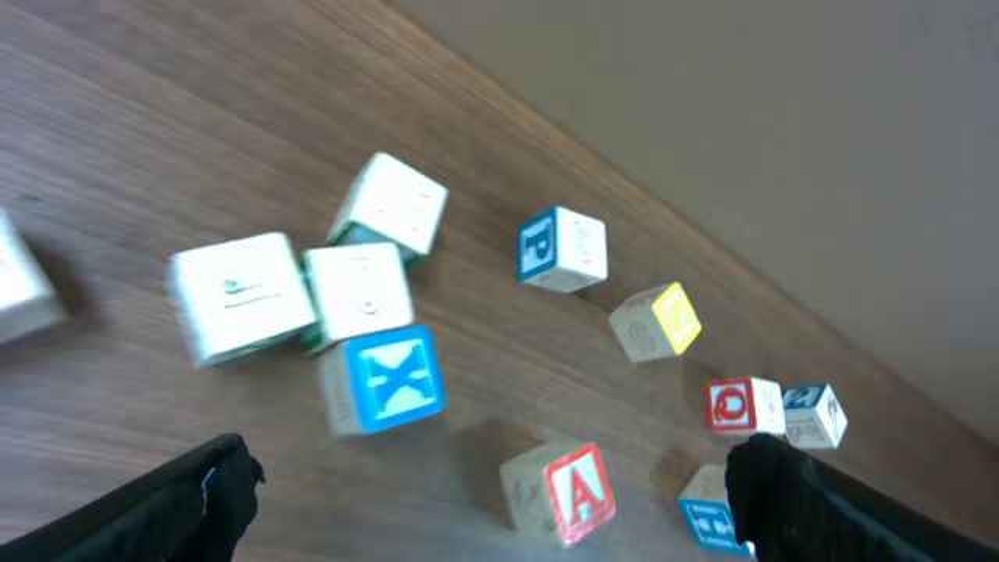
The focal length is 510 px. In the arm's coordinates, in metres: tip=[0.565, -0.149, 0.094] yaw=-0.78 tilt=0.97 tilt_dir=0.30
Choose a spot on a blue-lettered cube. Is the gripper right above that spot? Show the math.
Blue-lettered cube: at (380, 369)
Going straight down, the gripper lands at: (327, 465)
Error right in the image ≈ 0.004 m
Error up in the image ≈ 0.029 m
Image right, in the arm's axes = (cos(yaw), sin(yaw)) = (cos(-0.78), sin(-0.78)) = (0.711, -0.703)
Image up, in the arm's axes = (-sin(yaw), cos(yaw)) = (0.703, 0.711)
Move = error right × image right + error up × image up = 0.004 × (0.711, -0.703) + 0.029 × (0.703, 0.711) = (0.023, 0.018) m
Target = tip + move = (0.565, -0.149) + (0.023, 0.018) = (0.588, -0.131) m
Distance to move = √(0.023² + 0.018²) = 0.029 m
Lined up (within 0.02 m)? 0.029 ≥ 0.02, so no
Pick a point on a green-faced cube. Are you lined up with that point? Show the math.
Green-faced cube: at (394, 203)
Going straight down, the gripper lands at: (327, 465)
Error right in the image ≈ 0.003 m
Error up in the image ≈ 0.088 m
Image right, in the arm's axes = (cos(yaw), sin(yaw)) = (cos(-0.78), sin(-0.78)) = (0.711, -0.703)
Image up, in the arm's axes = (-sin(yaw), cos(yaw)) = (0.703, 0.711)
Move = error right × image right + error up × image up = 0.003 × (0.711, -0.703) + 0.088 × (0.703, 0.711) = (0.064, 0.060) m
Target = tip + move = (0.565, -0.149) + (0.064, 0.060) = (0.629, -0.089) m
Distance to move = √(0.064² + 0.060²) = 0.088 m
Lined up (within 0.02 m)? 0.088 ≥ 0.02, so no
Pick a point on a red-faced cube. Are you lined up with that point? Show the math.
Red-faced cube: at (743, 398)
Going straight down, the gripper lands at: (327, 465)
Error right in the image ≈ 0.221 m
Error up in the image ≈ 0.038 m
Image right, in the arm's axes = (cos(yaw), sin(yaw)) = (cos(-0.78), sin(-0.78)) = (0.711, -0.703)
Image up, in the arm's axes = (-sin(yaw), cos(yaw)) = (0.703, 0.711)
Move = error right × image right + error up × image up = 0.221 × (0.711, -0.703) + 0.038 × (0.703, 0.711) = (0.184, -0.128) m
Target = tip + move = (0.565, -0.149) + (0.184, -0.128) = (0.749, -0.277) m
Distance to move = √(0.184² + (-0.128)²) = 0.224 m
Lined up (within 0.02 m)? 0.224 ≥ 0.02, so no
